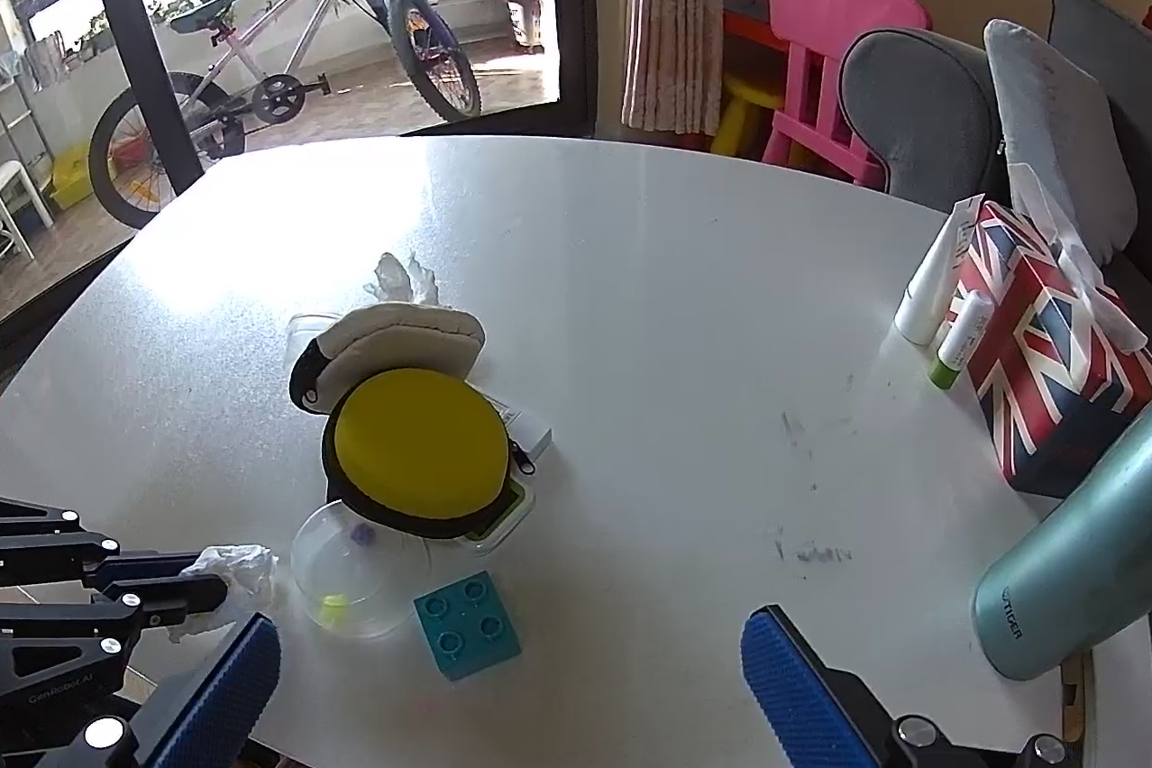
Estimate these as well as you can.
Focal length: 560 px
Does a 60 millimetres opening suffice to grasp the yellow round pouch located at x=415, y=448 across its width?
Nope.
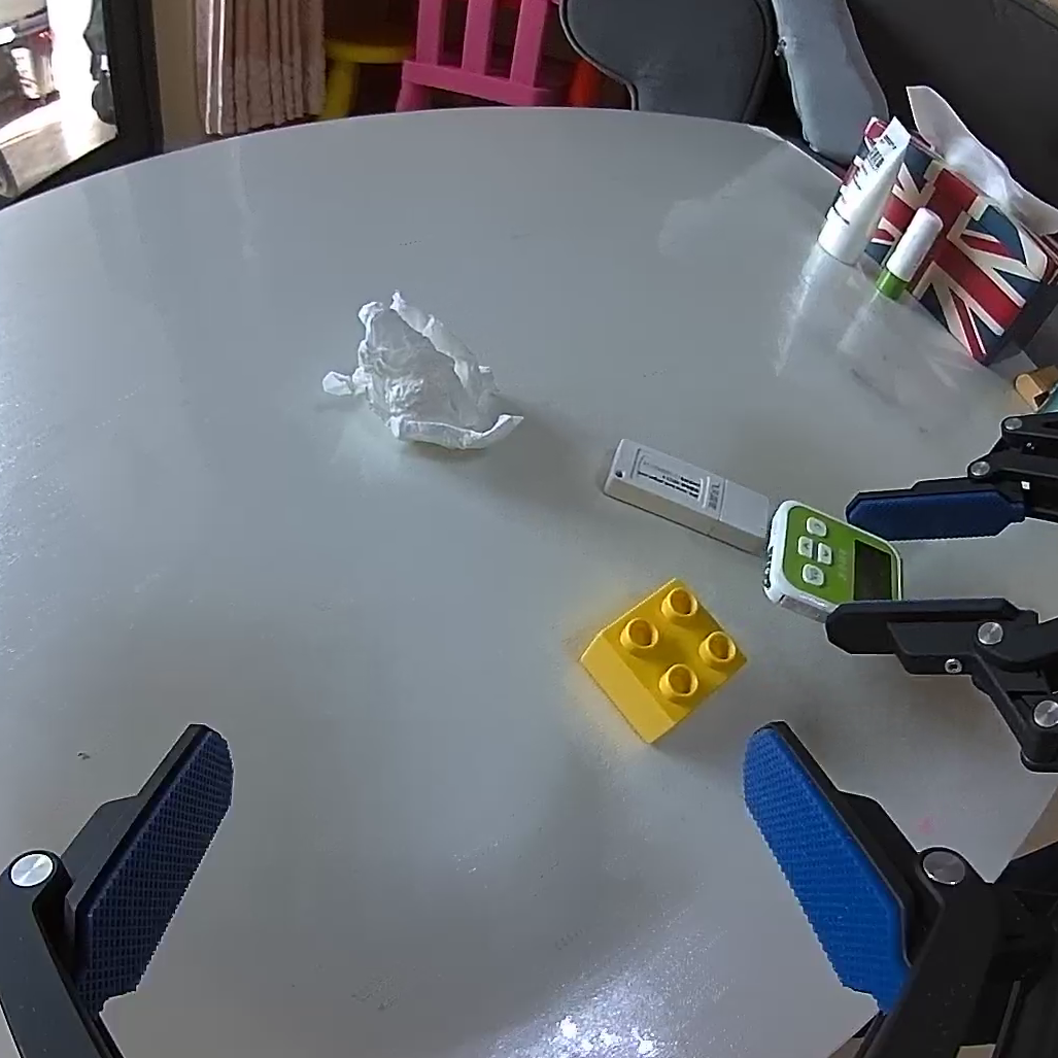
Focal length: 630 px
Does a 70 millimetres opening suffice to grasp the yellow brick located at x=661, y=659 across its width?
Yep.
